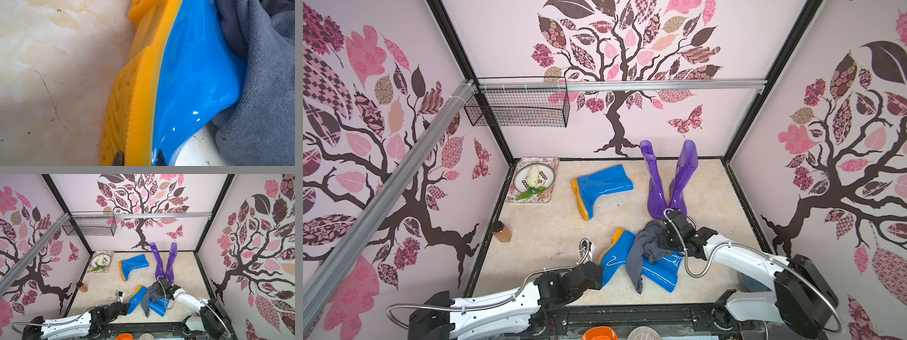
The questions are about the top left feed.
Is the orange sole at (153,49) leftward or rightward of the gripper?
Easy: right.
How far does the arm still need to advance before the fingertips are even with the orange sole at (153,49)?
3.0 centimetres more.
